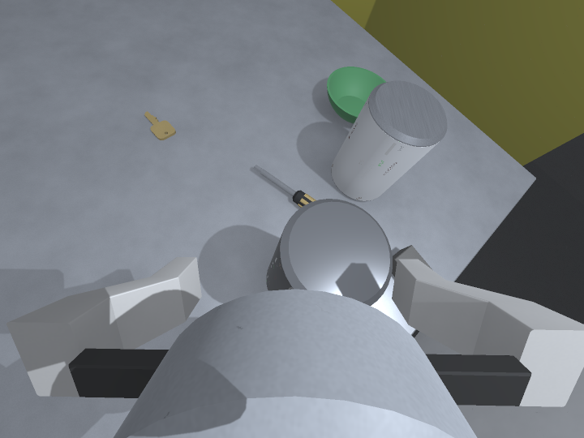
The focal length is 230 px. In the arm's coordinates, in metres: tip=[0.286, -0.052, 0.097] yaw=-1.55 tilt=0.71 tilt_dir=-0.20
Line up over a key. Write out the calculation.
Key: pixel (161, 127)
Spot straight below the gripper: (291, 282)
Gap right in the picture: about -0.139 m
Gap up in the picture: about 0.188 m
Picture right, in the arm's axes = (cos(yaw), sin(yaw)) = (cos(-1.55), sin(-1.55)) = (0.021, -1.000)
Picture up, in the arm's axes = (-sin(yaw), cos(yaw)) = (1.000, 0.021)
Move = gap right * picture right + gap up * picture up = -0.139 * (0.021, -1.000) + 0.188 * (1.000, 0.021) = (0.185, 0.143) m
Target = tip + move = (0.286, -0.052) + (0.185, 0.143) = (0.471, 0.091) m
Length of the move = sqrt(0.185^2 + 0.143^2) = 0.234 m
Already lined up (within 0.02 m)? 0.234 >= 0.02, so no
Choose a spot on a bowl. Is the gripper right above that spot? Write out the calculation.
Bowl: pixel (350, 90)
Spot straight below the gripper: (291, 282)
Gap right in the picture: about 0.105 m
Gap up in the picture: about 0.296 m
Picture right, in the arm's axes = (cos(yaw), sin(yaw)) = (cos(-1.55), sin(-1.55)) = (0.021, -1.000)
Picture up, in the arm's axes = (-sin(yaw), cos(yaw)) = (1.000, 0.021)
Move = gap right * picture right + gap up * picture up = 0.105 * (0.021, -1.000) + 0.296 * (1.000, 0.021) = (0.298, -0.099) m
Target = tip + move = (0.286, -0.052) + (0.298, -0.099) = (0.584, -0.151) m
Length of the move = sqrt(0.298^2 + (-0.099)^2) = 0.314 m
Lined up (within 0.02 m)? 0.314 >= 0.02, so no
